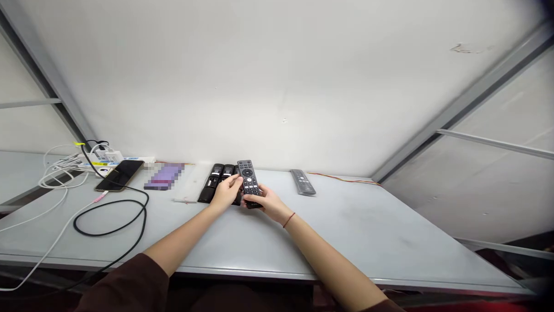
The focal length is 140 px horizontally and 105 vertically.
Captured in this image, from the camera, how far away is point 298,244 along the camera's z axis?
1.083ft

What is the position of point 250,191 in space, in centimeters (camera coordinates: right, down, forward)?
(-6.8, 12.4, 37.9)

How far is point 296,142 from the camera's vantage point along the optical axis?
0.666m

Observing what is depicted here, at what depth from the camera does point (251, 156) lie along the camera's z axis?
0.607 metres

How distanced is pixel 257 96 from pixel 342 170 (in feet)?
1.809

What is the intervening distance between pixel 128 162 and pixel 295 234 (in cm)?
63.6

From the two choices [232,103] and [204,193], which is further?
[232,103]

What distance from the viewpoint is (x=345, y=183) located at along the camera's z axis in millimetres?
670

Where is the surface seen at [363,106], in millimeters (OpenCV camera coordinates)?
(359, -290, 770)

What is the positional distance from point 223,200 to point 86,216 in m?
0.342

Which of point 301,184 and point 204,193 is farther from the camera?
point 301,184

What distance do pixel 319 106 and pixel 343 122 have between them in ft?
0.461

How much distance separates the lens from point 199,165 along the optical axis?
20.59 inches

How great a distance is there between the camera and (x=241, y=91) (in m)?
0.563

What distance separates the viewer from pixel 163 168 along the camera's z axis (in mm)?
421

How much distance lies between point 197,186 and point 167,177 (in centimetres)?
13.4

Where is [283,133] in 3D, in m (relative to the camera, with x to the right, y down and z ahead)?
(0.021, -0.126, 0.640)

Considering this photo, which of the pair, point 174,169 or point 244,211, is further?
point 174,169

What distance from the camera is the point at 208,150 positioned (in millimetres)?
542

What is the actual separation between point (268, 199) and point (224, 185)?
115mm

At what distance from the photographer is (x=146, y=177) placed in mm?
372
